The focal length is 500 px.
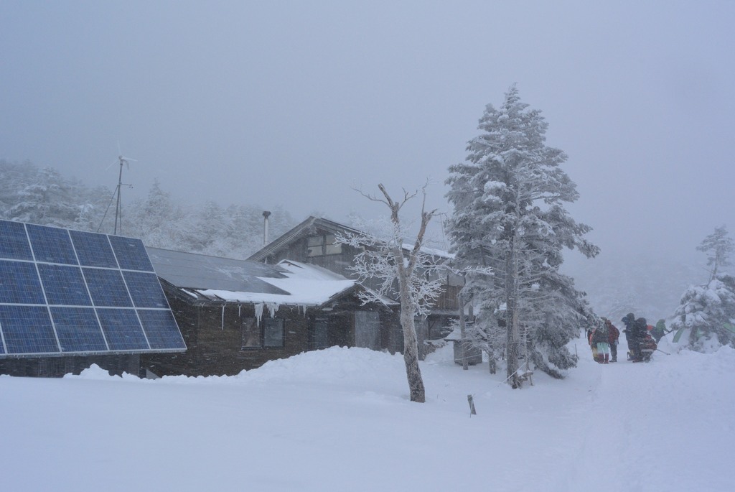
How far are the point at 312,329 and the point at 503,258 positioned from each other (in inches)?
330

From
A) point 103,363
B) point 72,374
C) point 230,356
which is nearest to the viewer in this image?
point 72,374

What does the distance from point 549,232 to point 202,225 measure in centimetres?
4821

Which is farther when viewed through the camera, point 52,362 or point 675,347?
point 675,347

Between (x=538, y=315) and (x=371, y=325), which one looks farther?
(x=371, y=325)

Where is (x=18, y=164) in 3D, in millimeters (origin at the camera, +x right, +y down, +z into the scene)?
(-54089, -12675, 77250)

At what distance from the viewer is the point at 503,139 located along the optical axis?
1873cm

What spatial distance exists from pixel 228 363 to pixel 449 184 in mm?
10515

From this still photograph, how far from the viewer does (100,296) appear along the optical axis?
44.5ft

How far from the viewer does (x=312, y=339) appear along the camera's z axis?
21.2 meters

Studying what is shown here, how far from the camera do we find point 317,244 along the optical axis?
26672 millimetres

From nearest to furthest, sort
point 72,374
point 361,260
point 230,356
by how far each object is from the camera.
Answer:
point 72,374 < point 230,356 < point 361,260

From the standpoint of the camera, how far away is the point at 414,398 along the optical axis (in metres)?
12.0

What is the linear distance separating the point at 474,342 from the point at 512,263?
3.74 metres

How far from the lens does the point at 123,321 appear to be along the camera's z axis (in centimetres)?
1348

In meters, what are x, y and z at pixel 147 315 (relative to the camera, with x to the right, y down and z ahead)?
(-6.29, 1.99, 14.25)

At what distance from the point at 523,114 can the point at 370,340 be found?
1142 centimetres

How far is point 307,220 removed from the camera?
26188mm

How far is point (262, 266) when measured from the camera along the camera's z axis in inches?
898

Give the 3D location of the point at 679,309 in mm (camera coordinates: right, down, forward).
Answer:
(18751, 3798, 29984)

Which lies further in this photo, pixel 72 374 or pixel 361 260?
pixel 361 260

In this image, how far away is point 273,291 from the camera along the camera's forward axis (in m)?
19.0

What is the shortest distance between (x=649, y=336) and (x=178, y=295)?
20.7m
